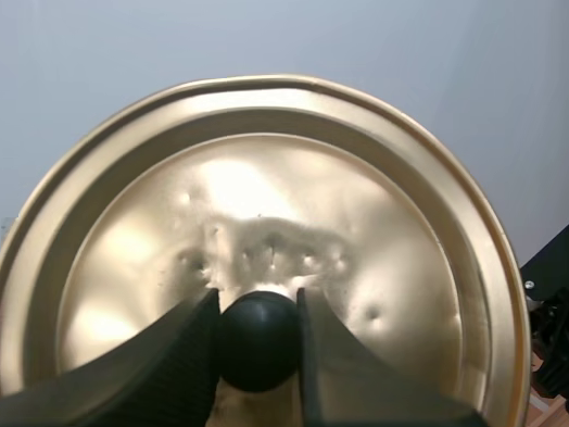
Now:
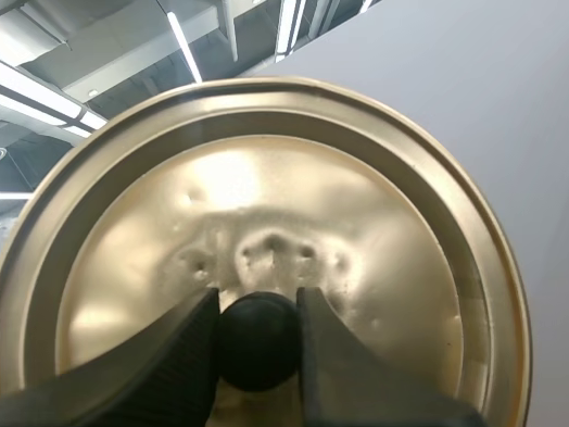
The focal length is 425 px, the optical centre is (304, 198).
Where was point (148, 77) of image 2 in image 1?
out of view
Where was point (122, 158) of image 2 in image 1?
moved
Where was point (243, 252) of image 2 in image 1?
moved
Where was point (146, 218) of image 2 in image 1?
moved
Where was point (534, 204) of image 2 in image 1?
[407, 75]
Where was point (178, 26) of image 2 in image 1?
out of view
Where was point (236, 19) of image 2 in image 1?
out of view
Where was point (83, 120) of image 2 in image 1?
out of view
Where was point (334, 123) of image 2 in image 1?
moved
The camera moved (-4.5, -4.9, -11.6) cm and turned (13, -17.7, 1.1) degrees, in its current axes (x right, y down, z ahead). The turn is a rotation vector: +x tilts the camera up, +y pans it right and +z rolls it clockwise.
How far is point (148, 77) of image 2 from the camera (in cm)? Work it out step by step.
Same point in image 1: out of view, so can't triangulate
Depth by eye ≈ 383.8 cm
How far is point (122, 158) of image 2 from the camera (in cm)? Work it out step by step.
Same point in image 1: it moved, so can't triangulate
Depth by eye ≈ 14.4 cm
